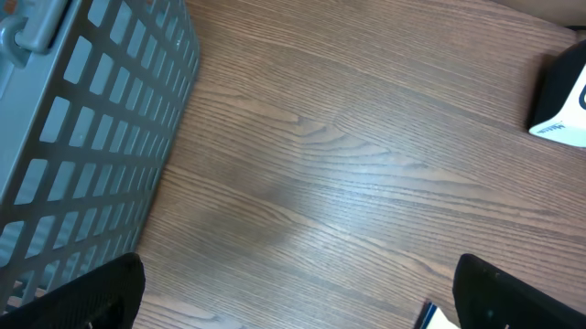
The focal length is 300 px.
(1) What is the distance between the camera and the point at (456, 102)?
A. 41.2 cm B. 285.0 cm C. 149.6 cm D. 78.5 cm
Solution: A.
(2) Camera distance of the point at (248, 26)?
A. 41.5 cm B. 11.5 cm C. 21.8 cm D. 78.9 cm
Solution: A.
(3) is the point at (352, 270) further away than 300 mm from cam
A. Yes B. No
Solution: A.
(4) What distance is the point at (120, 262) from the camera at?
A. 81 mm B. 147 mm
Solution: A.
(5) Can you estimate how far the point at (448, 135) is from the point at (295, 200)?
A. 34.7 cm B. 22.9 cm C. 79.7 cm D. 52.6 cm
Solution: B.
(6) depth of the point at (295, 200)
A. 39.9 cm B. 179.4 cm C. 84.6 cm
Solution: A.
